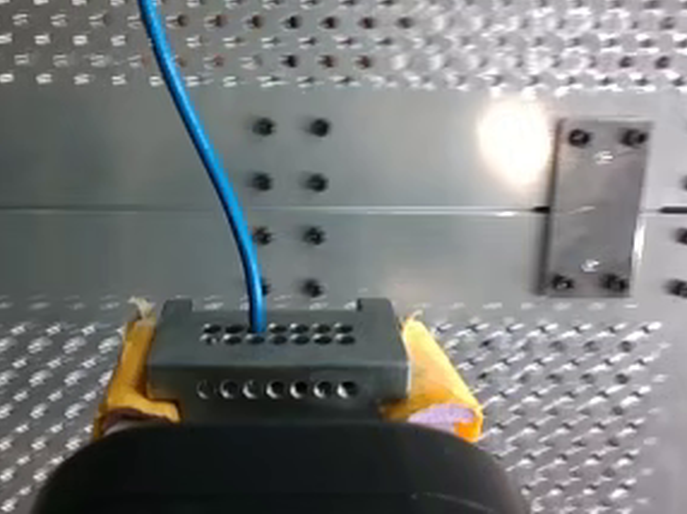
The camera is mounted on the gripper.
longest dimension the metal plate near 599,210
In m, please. Best guess, 0.097 meters.
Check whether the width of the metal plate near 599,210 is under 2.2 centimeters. nope
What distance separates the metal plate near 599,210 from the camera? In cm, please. Close to 40.0 centimeters.
